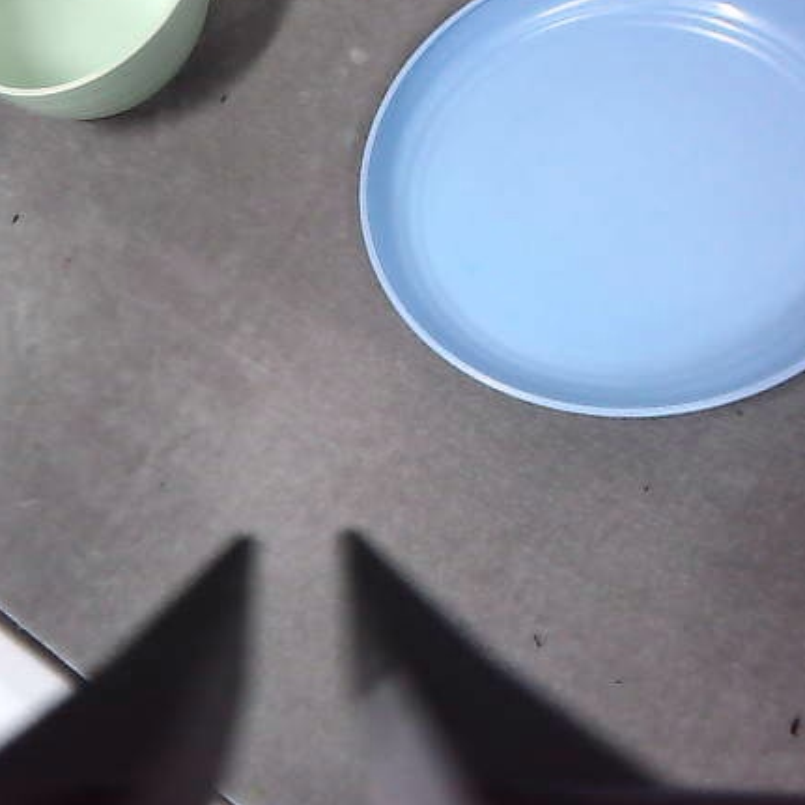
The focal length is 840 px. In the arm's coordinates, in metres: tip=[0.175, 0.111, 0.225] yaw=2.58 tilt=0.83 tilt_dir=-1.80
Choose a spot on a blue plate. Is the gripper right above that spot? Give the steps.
Blue plate: at (626, 174)
Where the gripper would land: (482, 658)
Offset right in the image: about 0.073 m
Offset up in the image: about 0.184 m
Image right, in the arm's axes = (cos(yaw), sin(yaw)) = (cos(2.58), sin(2.58)) = (-0.846, 0.533)
Image up, in the arm's axes = (-sin(yaw), cos(yaw)) = (-0.533, -0.846)
Move = offset right * image right + offset up * image up = 0.073 * (-0.846, 0.533) + 0.184 * (-0.533, -0.846) = (-0.160, -0.117) m
Goal = tip + move = (0.175, 0.111) + (-0.160, -0.117) = (0.015, -0.006) m
Length of the move = sqrt((-0.160)^2 + (-0.117)^2) = 0.198 m
Lined up (within 0.02 m)? 0.198 >= 0.02, so no
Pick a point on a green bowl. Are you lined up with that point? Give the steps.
Green bowl: at (79, 6)
Where the gripper would land: (482, 658)
Offset right in the image: about -0.182 m
Offset up in the image: about 0.326 m
Image right, in the arm's axes = (cos(yaw), sin(yaw)) = (cos(2.58), sin(2.58)) = (-0.846, 0.533)
Image up, in the arm's axes = (-sin(yaw), cos(yaw)) = (-0.533, -0.846)
Move = offset right * image right + offset up * image up = -0.182 * (-0.846, 0.533) + 0.326 * (-0.533, -0.846) = (-0.020, -0.373) m
Goal = tip + move = (0.175, 0.111) + (-0.020, -0.373) = (0.155, -0.262) m
Length of the move = sqrt((-0.020)^2 + (-0.373)^2) = 0.374 m
Lined up (within 0.02 m)? 0.374 >= 0.02, so no
